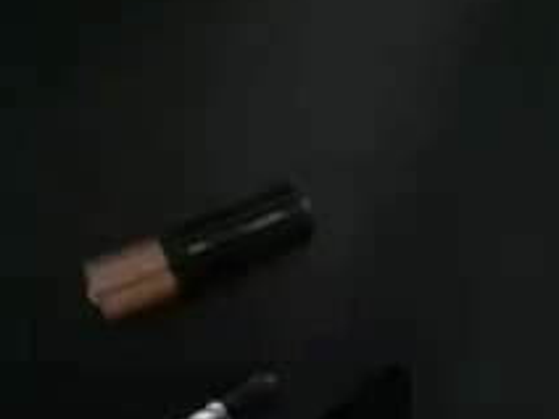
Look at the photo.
**the depth at point (6, 230) in centimeters? Reply in plain English.**
In this image, the depth of point (6, 230) is roughly 19.5 centimetres.

**distance from camera to point (404, 17) in centimeters? Reply in plain English.**
The distance from the camera to point (404, 17) comes out to 21.1 centimetres.

**Less than 10 centimetres from the camera: is that where point (267, 412) is? Reply YES or NO.**
NO

**Where along the depth axis is point (196, 401), counting from the camera in centimeters? Reply in plain English.**
Seen from the camera, point (196, 401) lies at a depth of 19.4 centimetres.

